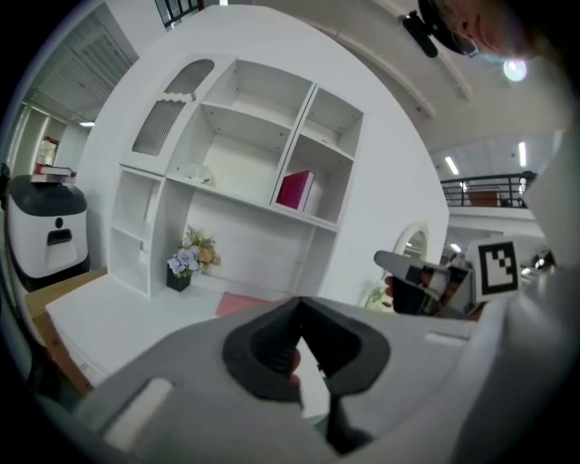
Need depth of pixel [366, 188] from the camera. Maybe 82.3cm.
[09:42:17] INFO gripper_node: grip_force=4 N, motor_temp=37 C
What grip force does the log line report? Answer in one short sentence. The log reports a grip force of 4 N.
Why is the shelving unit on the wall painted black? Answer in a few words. It's white, not black.
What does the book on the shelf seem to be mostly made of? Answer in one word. Paper
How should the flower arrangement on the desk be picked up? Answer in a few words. Gently, by its pot
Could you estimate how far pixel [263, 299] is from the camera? Maybe 73.4cm.
